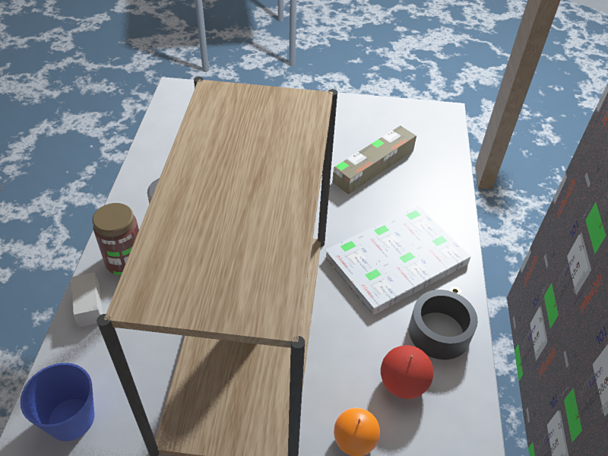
depth to pixel x=486, y=217 ... 84.6 inches
range to the book near x=396, y=258 ... 41.7 inches
est. distance the cup near x=59, y=400 to the jar near x=115, y=234 ... 10.1 inches
the cup near x=59, y=400 depth value ... 34.6 inches
estimated depth of pixel x=173, y=128 ... 51.4 inches
pixel x=164, y=198-to-jar near x=115, y=234 depth gap ... 10.0 inches
viewer distance to pixel x=31, y=252 ... 78.1 inches
line length pixel x=486, y=217 to pixel x=388, y=308 ... 49.1 inches
